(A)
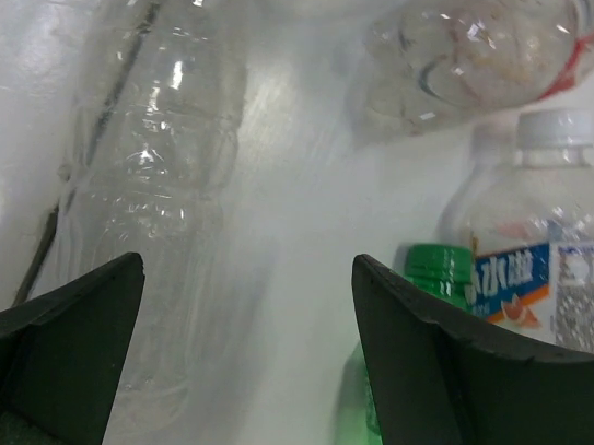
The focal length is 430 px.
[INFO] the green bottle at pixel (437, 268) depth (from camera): 8.4 in
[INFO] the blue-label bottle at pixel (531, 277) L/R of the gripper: right
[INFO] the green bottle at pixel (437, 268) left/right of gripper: right
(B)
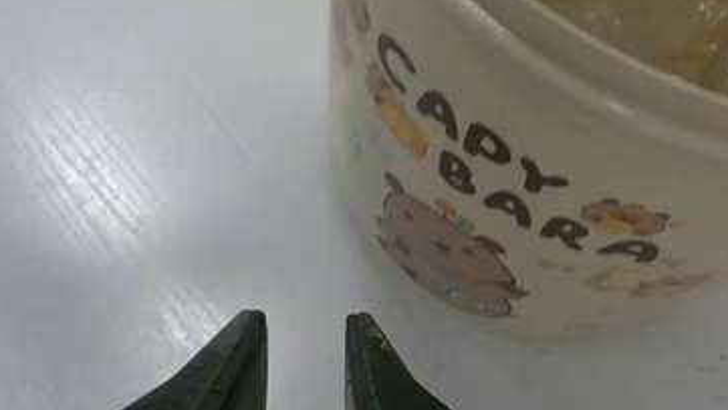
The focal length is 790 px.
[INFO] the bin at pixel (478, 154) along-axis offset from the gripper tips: 3.1 in
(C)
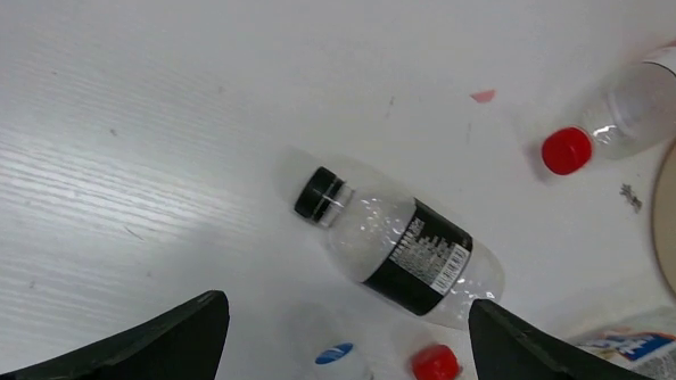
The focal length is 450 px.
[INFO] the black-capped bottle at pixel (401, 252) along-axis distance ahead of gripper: 3.0 in
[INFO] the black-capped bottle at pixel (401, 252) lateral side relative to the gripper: right
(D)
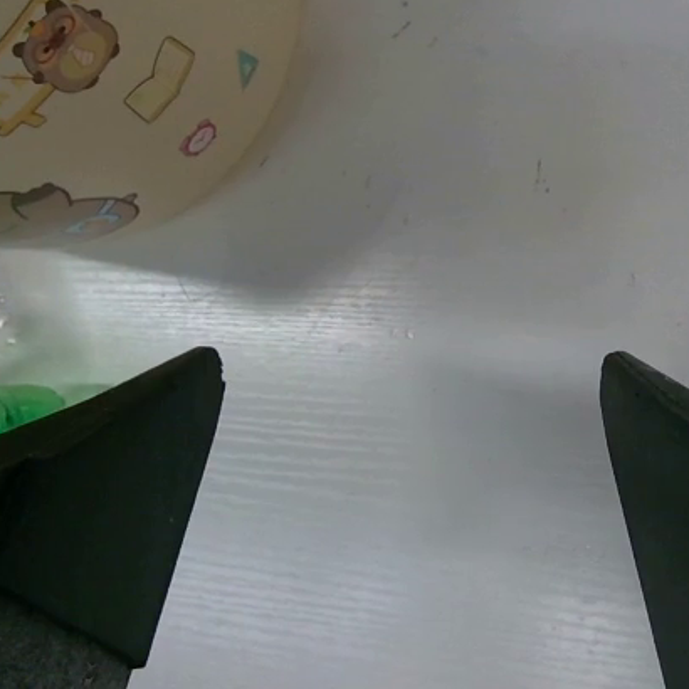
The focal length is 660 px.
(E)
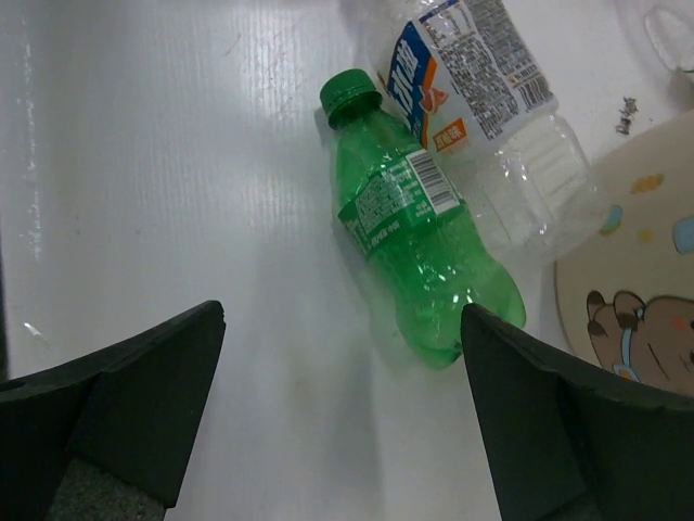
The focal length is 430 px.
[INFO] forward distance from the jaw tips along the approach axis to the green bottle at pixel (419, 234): 2.0 in
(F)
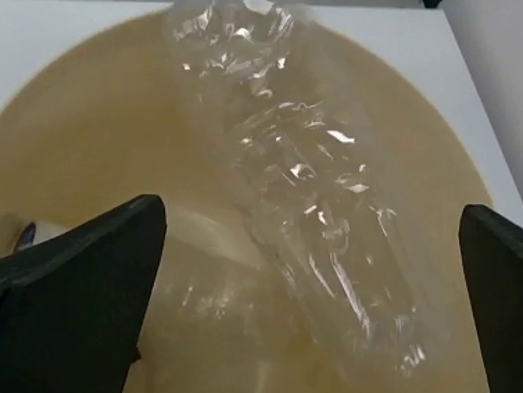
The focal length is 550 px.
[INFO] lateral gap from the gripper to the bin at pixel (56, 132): 4.4 in left
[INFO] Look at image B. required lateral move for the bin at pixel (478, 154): right
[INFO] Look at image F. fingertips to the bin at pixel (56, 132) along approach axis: 2.8 in
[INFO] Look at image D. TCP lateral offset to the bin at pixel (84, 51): 3.2 in left
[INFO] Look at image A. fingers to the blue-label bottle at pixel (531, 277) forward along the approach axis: 0.8 in
